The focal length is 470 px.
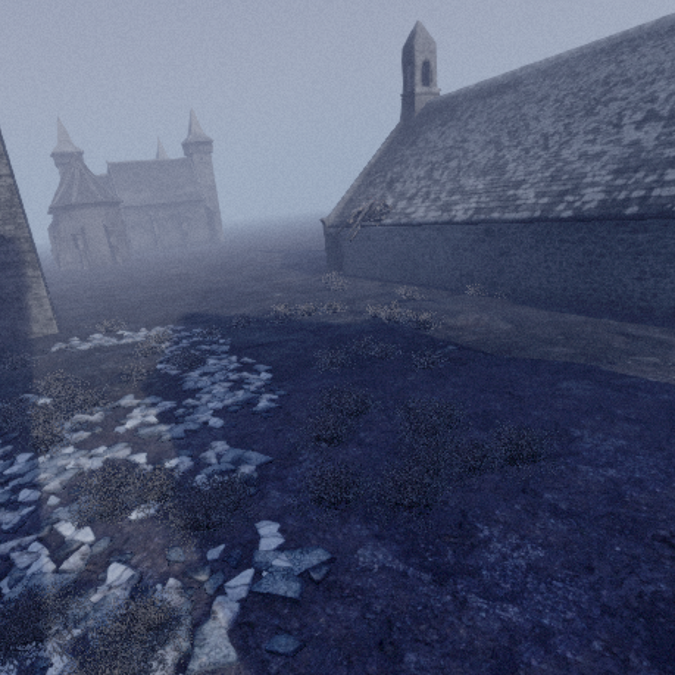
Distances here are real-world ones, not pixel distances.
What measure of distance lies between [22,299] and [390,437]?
18.6 meters

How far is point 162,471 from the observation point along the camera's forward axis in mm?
7355

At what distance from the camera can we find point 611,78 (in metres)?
19.6

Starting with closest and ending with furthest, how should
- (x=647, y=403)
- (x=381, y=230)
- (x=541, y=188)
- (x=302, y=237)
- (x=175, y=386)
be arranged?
(x=647, y=403) < (x=175, y=386) < (x=541, y=188) < (x=381, y=230) < (x=302, y=237)

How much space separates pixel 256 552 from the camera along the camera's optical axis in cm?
568

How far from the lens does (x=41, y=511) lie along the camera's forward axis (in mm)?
7013

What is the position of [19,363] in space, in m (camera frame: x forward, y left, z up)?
(15.09, 10.71, -0.92)

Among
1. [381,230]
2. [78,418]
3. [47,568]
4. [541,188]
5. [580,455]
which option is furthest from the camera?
[381,230]

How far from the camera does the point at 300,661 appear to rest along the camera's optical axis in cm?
426

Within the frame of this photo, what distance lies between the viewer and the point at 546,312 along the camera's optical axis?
16.3 meters

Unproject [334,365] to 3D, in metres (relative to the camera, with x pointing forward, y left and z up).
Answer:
(12.18, 0.11, -0.78)

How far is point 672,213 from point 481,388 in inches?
321

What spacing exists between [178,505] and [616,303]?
14871mm

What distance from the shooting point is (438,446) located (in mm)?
7817

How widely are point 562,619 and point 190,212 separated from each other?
3084 inches

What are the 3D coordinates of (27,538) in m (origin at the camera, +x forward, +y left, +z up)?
(6.22, 4.48, -2.91)

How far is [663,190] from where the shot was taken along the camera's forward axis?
1459 centimetres

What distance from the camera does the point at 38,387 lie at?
1215 cm

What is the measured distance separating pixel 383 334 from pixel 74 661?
12361mm

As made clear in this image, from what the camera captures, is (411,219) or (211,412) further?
(411,219)

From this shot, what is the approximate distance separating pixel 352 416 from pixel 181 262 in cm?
4479

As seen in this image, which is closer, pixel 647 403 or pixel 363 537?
pixel 363 537

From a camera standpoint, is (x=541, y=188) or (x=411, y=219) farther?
(x=411, y=219)
